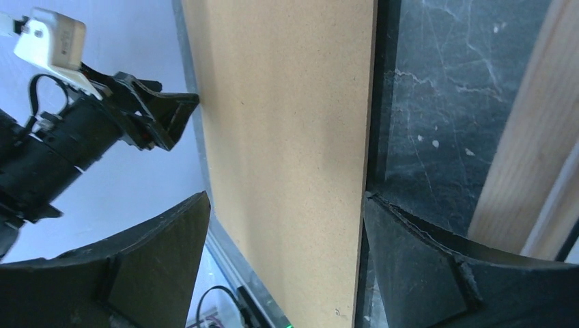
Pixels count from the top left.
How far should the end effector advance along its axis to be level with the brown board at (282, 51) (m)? That'd be 0.101 m.
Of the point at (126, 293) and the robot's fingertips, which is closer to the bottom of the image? The point at (126, 293) is nearer the bottom of the image than the robot's fingertips.
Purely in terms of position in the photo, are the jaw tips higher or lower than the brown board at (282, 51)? The jaw tips are lower in the photo.
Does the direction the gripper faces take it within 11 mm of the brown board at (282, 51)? No.
